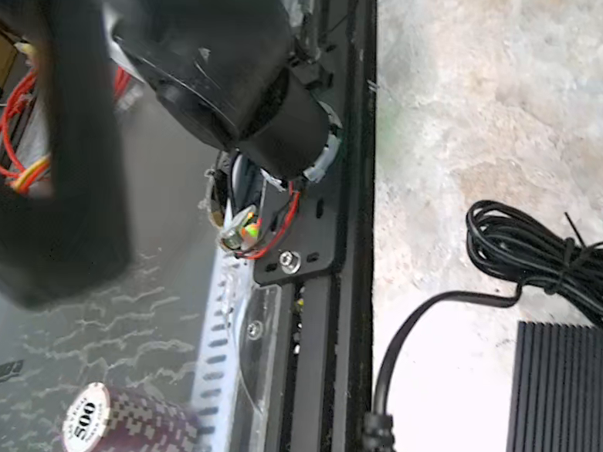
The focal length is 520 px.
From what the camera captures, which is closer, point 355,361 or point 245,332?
point 355,361

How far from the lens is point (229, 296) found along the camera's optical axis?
1.278 ft

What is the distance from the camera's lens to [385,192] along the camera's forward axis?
1.154ft

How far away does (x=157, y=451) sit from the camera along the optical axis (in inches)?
13.38

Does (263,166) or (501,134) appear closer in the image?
(501,134)

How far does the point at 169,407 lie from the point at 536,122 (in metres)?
0.287

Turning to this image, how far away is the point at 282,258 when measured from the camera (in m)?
0.361

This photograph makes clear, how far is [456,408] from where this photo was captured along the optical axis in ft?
0.866

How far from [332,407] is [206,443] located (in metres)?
0.093

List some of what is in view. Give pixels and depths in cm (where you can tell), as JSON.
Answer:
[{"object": "black plug", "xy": [379, 441], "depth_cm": 9.4}, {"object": "tied coil", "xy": [564, 264]}]

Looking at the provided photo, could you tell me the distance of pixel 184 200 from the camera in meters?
0.483

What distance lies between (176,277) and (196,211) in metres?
0.056

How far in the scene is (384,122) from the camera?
38.0 cm

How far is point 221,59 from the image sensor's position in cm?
29.6

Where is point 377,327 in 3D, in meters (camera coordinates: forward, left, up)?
(0.314, -0.049, -0.058)

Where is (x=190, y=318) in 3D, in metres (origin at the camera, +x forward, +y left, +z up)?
(0.414, 0.079, -0.066)

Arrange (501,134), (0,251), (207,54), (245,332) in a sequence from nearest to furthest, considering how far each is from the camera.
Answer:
(0,251)
(207,54)
(501,134)
(245,332)

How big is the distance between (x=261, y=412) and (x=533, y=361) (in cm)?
17.8
